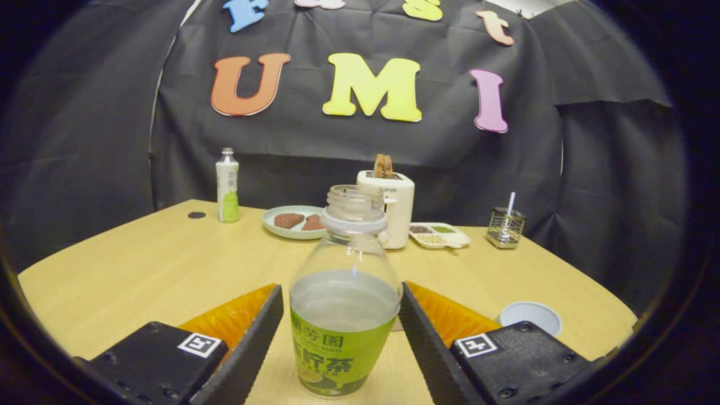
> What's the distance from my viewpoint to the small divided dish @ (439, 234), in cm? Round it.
roughly 57 centimetres
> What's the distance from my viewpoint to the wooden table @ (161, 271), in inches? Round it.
roughly 10 inches
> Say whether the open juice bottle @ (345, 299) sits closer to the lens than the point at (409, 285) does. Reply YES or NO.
YES
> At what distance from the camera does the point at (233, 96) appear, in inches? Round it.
roughly 27 inches
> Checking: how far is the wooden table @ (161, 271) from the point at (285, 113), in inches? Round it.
roughly 26 inches
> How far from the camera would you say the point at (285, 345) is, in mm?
roughly 186 millimetres
